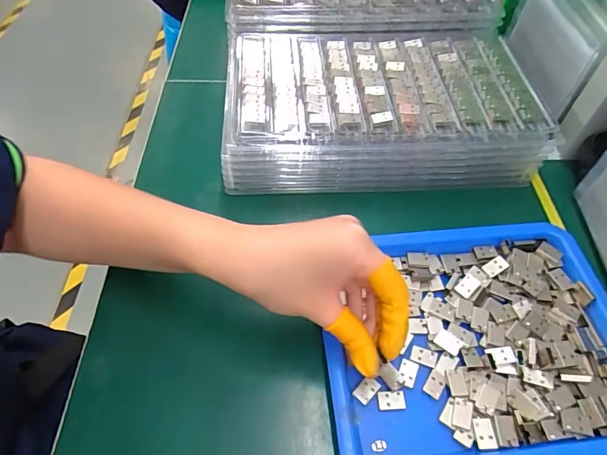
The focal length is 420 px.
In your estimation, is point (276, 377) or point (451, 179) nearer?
point (276, 377)

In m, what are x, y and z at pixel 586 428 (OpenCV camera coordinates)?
(0.179, 0.127, 0.263)

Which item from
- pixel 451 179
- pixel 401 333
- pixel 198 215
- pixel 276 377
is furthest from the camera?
pixel 451 179

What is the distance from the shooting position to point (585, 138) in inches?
15.82

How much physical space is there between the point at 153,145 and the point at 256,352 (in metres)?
0.344

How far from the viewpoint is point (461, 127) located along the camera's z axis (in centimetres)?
37.7

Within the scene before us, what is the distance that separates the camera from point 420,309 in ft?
1.054

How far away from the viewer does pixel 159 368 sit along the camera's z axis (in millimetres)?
307

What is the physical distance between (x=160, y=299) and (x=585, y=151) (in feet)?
1.402

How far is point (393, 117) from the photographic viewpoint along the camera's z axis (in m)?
0.374

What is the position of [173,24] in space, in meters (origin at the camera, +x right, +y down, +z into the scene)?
(-0.383, -0.598, 1.223)

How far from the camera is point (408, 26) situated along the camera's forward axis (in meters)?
0.449

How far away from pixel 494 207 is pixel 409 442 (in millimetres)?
255

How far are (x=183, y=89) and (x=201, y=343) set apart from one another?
1.075 ft

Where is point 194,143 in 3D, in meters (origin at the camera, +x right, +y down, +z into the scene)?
(-0.141, -0.109, 0.539)

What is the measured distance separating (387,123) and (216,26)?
15.87 inches

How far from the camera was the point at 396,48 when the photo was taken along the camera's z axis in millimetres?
427

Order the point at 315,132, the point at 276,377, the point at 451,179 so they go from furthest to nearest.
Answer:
the point at 451,179 > the point at 315,132 > the point at 276,377

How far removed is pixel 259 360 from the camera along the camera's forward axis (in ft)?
1.062

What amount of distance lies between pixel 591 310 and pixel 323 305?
217mm

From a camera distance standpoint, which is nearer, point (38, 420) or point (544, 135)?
point (38, 420)

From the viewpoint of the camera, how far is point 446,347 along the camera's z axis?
0.988 ft

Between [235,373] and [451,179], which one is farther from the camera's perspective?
[451,179]
